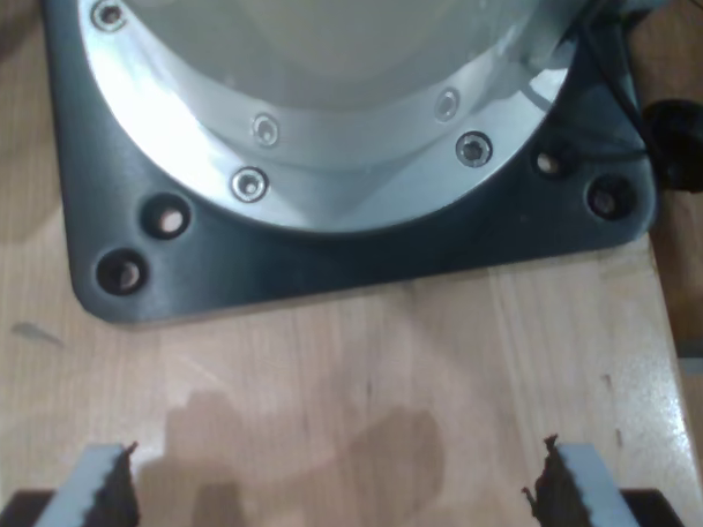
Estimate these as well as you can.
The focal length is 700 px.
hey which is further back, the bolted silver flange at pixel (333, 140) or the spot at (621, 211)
The spot at (621, 211) is more distant.
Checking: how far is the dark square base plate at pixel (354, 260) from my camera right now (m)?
The dark square base plate at pixel (354, 260) sits about 0.174 m away.
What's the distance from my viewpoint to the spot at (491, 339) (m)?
That's 0.178 m.
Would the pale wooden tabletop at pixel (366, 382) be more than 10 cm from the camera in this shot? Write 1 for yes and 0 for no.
1
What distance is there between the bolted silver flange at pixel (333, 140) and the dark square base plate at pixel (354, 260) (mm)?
Somewhere around 33 mm.
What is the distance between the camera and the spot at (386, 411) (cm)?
Depth: 17.5 cm.
